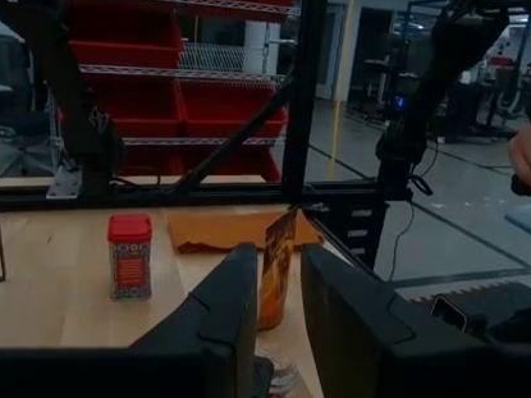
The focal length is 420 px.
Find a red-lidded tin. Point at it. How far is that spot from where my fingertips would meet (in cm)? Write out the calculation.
Where the fingertips would meet: pixel (281, 263), depth ≈ 11.0 cm
Red-lidded tin: pixel (131, 225), depth ≈ 45.7 cm
Ahead = object depth − fingertip depth = 45.7 − 11.0 = 34.7 cm
Right of the fingertips ≈ -13.4 cm
Down from the fingertips ≈ 1.9 cm
Straight-line distance = √(ahead² + right² + down²) = √(34.7² + (-13.4)² + 1.9²) = 37.2 cm
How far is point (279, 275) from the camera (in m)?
0.41
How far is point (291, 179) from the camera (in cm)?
78.0
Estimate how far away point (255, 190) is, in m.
0.79
